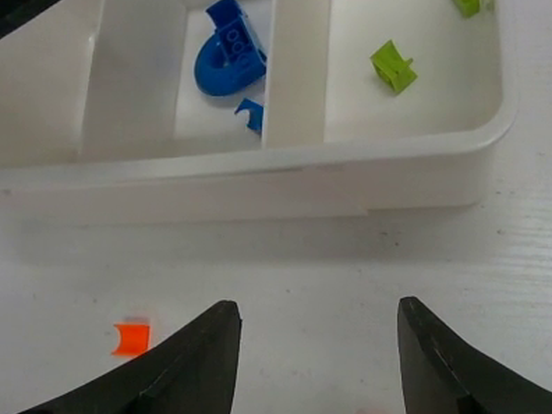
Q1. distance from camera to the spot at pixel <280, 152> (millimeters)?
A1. Approximately 175 millimeters.

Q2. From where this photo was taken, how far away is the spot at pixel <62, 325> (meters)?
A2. Depth: 0.31 meters.

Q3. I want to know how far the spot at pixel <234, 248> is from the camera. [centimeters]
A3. I'd estimate 28 centimeters.

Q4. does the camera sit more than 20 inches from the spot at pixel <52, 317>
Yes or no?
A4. No.

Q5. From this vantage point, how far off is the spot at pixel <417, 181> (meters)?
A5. 0.19 meters.

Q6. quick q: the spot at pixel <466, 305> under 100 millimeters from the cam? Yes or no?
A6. No.

